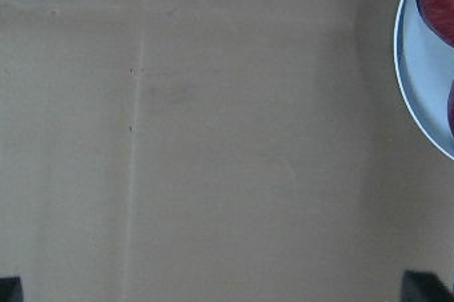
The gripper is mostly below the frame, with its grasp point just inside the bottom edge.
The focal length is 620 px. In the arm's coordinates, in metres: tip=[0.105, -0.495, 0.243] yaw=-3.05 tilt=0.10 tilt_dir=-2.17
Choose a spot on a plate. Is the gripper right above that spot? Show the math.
Plate: at (412, 79)
Spot straight below the gripper: (161, 145)
Error right in the image ≈ 0.164 m
Error up in the image ≈ 0.039 m
Image right, in the arm's axes = (cos(yaw), sin(yaw)) = (cos(-3.05), sin(-3.05)) = (-0.996, -0.091)
Image up, in the arm's axes = (-sin(yaw), cos(yaw)) = (0.091, -0.996)
Move = error right · image right + error up · image up = 0.164 · (-0.996, -0.091) + 0.039 · (0.091, -0.996) = (-0.160, -0.054) m
Target = tip + move = (0.105, -0.495) + (-0.160, -0.054) = (-0.055, -0.549) m
Length of the move = √((-0.160)² + (-0.054)²) = 0.169 m
Lined up (within 0.02 m)? 0.169 ≥ 0.02, so no
